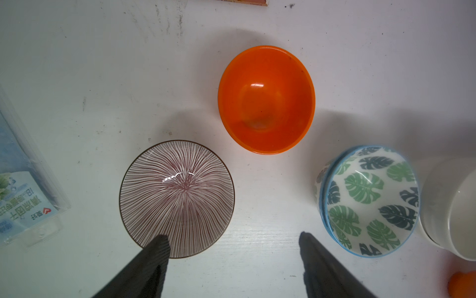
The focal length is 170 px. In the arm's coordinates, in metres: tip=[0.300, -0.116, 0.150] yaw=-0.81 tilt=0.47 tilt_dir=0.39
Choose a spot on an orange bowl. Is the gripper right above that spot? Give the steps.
Orange bowl: pixel (267, 99)
Going straight down, the gripper lands at: (219, 189)
Gap right in the image ≈ 0.068 m
Gap up in the image ≈ 0.108 m
Image right, in the arm's axes = (cos(yaw), sin(yaw)) = (cos(-0.81), sin(-0.81)) = (0.689, -0.724)
Image up, in the arm's axes = (-sin(yaw), cos(yaw)) = (0.724, 0.689)
Move = gap right × image right + gap up × image up = 0.068 × (0.689, -0.724) + 0.108 × (0.724, 0.689) = (0.125, 0.025) m
New position = tip + move = (0.300, -0.116) + (0.125, 0.025) = (0.425, -0.091) m
Length of the move = √(0.125² + 0.025²) = 0.127 m
Lined up (within 0.02 m)? 0.127 ≥ 0.02, so no
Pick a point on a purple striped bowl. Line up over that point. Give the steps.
Purple striped bowl: pixel (177, 198)
Going straight down, the gripper lands at: (219, 189)
Gap right in the image ≈ -0.051 m
Gap up in the image ≈ -0.015 m
Image right, in the arm's axes = (cos(yaw), sin(yaw)) = (cos(-0.81), sin(-0.81)) = (0.689, -0.724)
Image up, in the arm's axes = (-sin(yaw), cos(yaw)) = (0.724, 0.689)
Move = gap right × image right + gap up × image up = -0.051 × (0.689, -0.724) + (-0.015) × (0.724, 0.689) = (-0.046, 0.027) m
New position = tip + move = (0.300, -0.116) + (-0.046, 0.027) = (0.254, -0.089) m
Length of the move = √((-0.046)² + 0.027²) = 0.053 m
Already lined up (within 0.02 m)? 0.053 ≥ 0.02, so no
